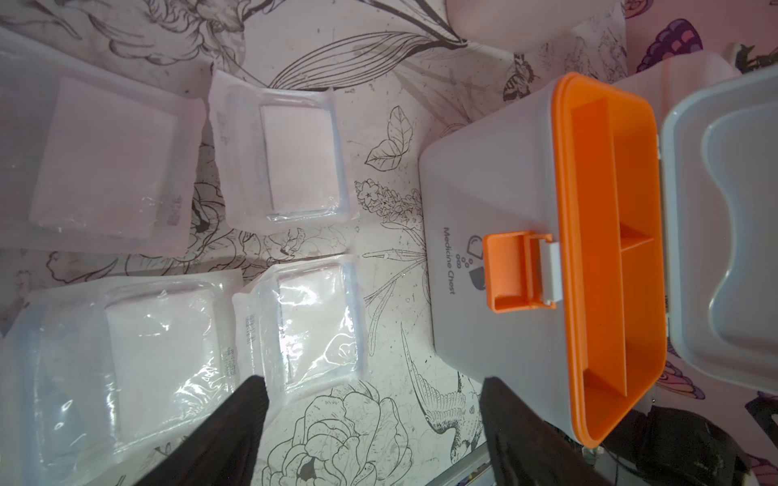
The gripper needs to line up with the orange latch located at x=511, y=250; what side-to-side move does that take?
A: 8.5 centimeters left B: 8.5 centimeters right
B
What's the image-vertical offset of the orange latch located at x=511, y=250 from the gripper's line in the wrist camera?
0.5 centimeters up
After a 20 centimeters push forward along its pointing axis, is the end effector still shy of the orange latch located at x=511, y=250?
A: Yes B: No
B
